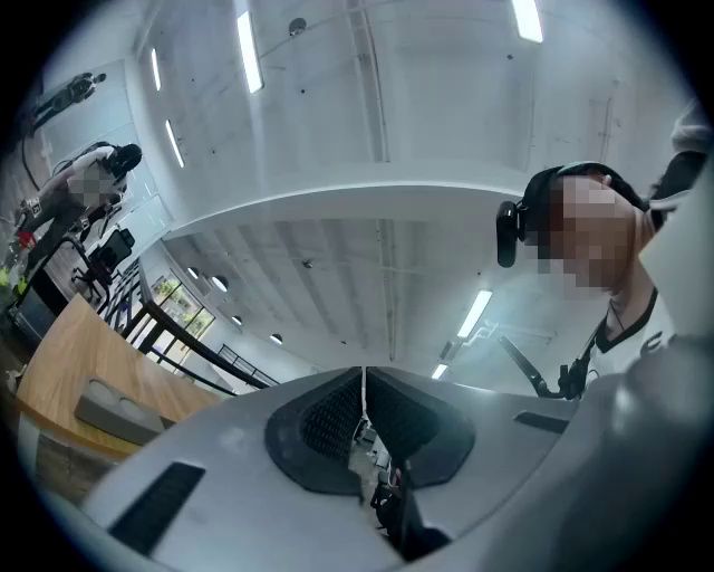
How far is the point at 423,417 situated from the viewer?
0.059 meters
